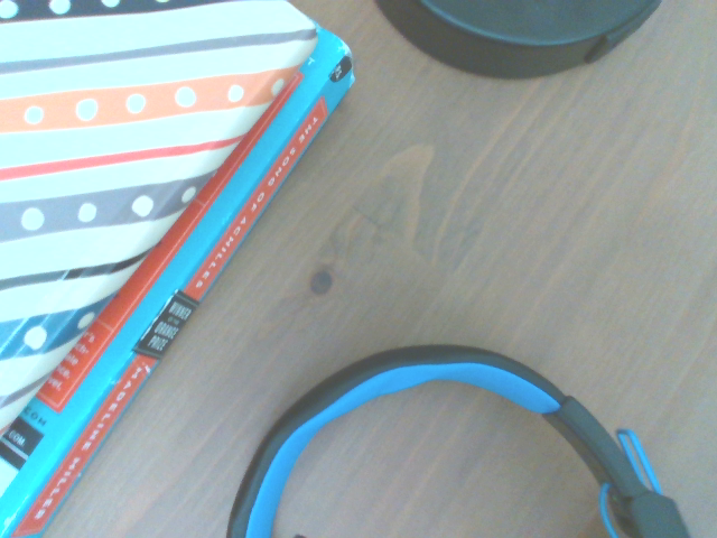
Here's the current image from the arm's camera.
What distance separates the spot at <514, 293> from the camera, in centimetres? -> 26.1 cm
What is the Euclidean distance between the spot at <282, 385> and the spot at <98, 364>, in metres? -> 0.066 m
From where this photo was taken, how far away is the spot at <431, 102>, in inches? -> 10.7 in
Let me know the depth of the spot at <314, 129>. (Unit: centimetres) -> 25.1 cm
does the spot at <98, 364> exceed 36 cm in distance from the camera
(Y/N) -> N
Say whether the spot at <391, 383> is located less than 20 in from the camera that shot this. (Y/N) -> Y
